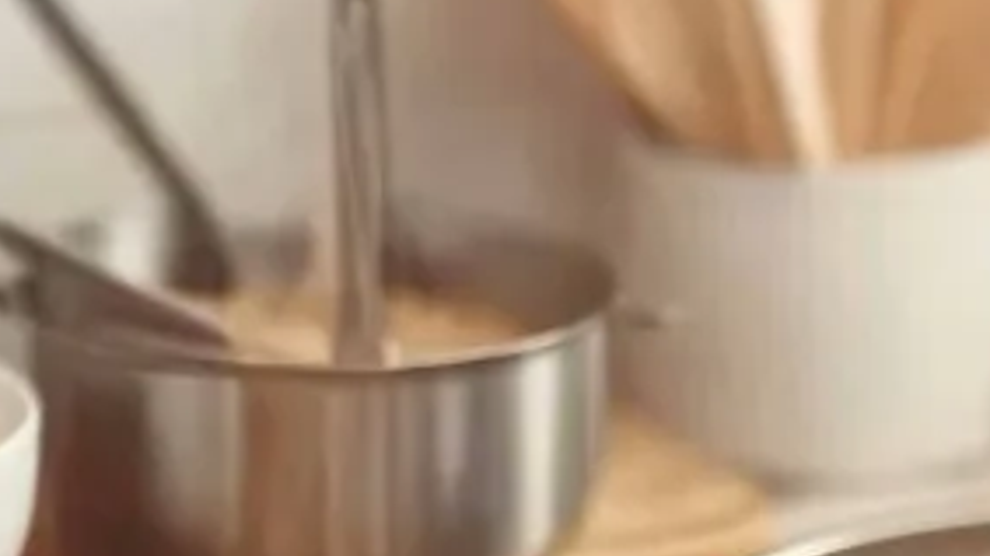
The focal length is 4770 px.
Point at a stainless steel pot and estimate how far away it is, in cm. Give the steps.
Pixel: (334, 442)
Edge pixels: (47, 484), (599, 407)
Apparent size = sqrt((599 - 47)^2 + (484 - 407)^2) = 557 px
True size: about 14.9 cm
Distance = focal length * true size / apparent size = 4770 * 14.9 / 557 = 127.6 cm
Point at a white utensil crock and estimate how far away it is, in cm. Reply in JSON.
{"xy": [827, 305], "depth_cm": 144.8}
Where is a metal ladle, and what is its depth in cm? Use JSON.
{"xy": [358, 162], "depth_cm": 128.0}
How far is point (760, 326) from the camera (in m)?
1.45
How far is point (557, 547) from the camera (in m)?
1.30
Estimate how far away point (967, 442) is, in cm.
149.0
